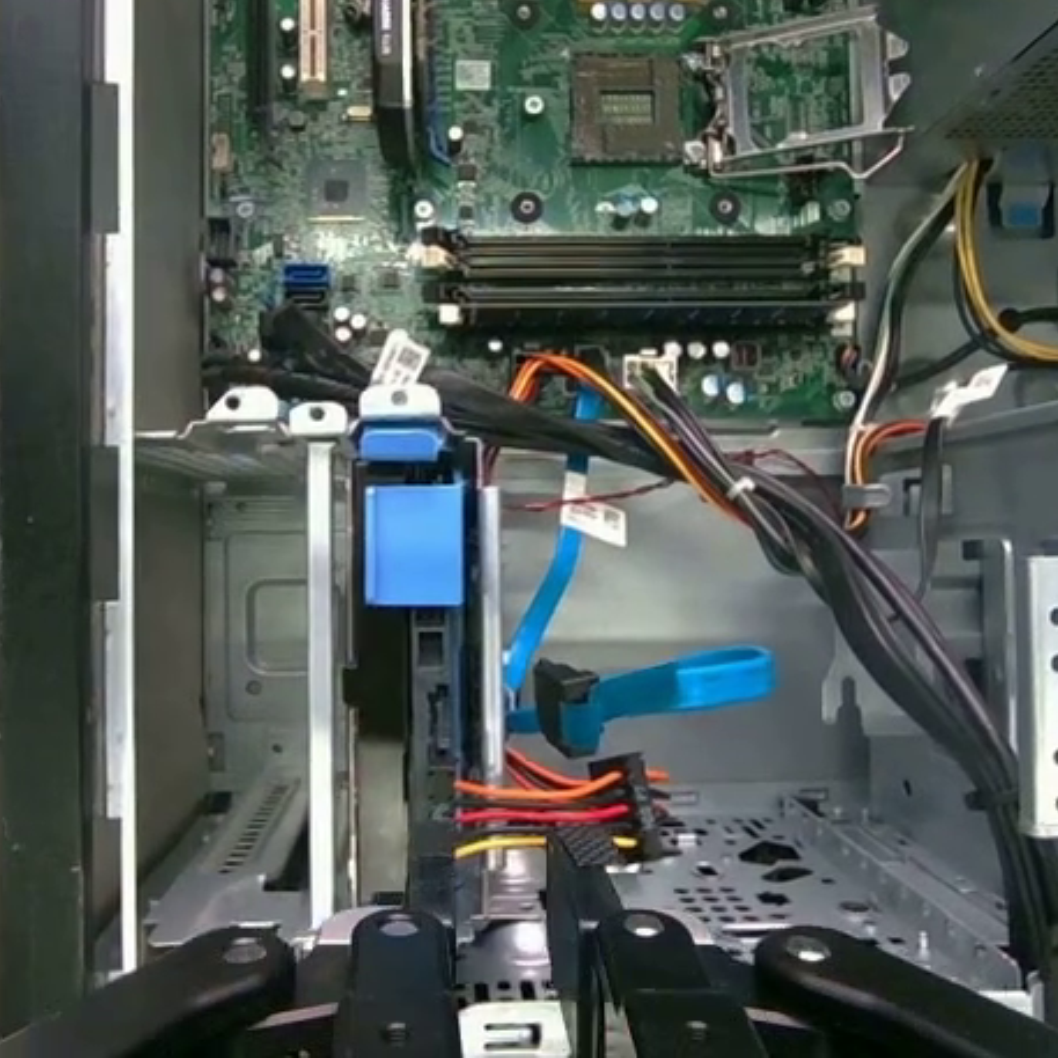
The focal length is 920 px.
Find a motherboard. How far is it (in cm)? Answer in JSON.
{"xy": [494, 153], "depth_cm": 34.5}
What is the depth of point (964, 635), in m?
0.350
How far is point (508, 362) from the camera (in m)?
0.340
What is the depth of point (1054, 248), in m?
0.356
